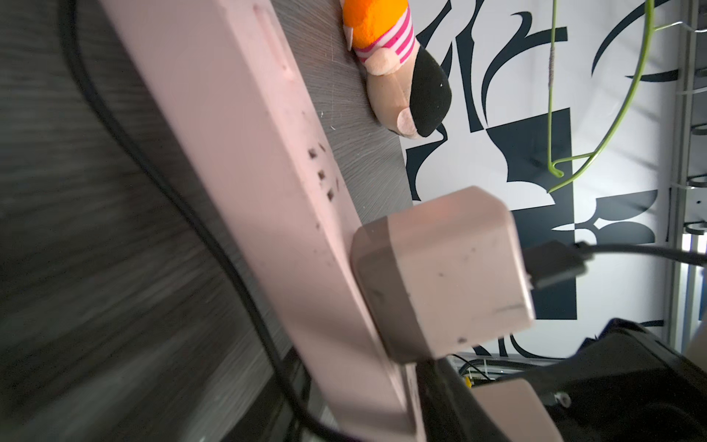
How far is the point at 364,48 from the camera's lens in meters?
0.277

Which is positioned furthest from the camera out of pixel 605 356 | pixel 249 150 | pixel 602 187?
pixel 602 187

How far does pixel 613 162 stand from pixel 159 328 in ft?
2.013

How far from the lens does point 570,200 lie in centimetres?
45.9

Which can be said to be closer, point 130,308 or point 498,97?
point 130,308

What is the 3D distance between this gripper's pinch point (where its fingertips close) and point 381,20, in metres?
0.291

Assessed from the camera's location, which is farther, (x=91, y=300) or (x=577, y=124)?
(x=577, y=124)

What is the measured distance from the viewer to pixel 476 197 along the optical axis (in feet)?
0.238

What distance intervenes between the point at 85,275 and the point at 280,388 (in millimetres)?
59

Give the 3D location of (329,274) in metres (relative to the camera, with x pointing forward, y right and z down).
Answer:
(0.062, -0.008, 0.014)

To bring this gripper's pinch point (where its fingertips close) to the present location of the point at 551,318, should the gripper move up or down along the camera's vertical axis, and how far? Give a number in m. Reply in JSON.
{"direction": "down", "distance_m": 0.169}

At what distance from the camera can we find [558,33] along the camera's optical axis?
394mm

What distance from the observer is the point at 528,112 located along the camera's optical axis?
43.8 centimetres

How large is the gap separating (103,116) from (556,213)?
606 millimetres

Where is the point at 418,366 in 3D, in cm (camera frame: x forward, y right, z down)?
(7.5, 1.8, 4.4)

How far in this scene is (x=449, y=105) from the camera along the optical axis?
30.8cm

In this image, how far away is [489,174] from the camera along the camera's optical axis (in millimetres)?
492

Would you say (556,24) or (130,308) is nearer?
(130,308)

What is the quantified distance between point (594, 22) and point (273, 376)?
1.919 ft

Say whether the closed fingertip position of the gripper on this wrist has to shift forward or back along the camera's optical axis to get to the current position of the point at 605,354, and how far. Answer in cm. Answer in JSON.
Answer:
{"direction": "forward", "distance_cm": 2.3}

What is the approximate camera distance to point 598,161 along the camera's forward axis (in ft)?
1.402

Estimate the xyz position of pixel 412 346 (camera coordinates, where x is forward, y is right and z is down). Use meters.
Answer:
(0.071, 0.015, 0.036)

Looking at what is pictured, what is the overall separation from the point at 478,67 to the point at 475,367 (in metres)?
0.632

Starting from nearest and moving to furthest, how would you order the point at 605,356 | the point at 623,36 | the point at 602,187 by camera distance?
the point at 605,356
the point at 623,36
the point at 602,187

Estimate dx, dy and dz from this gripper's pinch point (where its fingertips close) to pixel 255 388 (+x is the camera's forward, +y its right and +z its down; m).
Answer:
(0.015, -0.047, 0.023)

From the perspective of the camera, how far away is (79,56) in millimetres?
70

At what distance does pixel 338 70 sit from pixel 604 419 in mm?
304
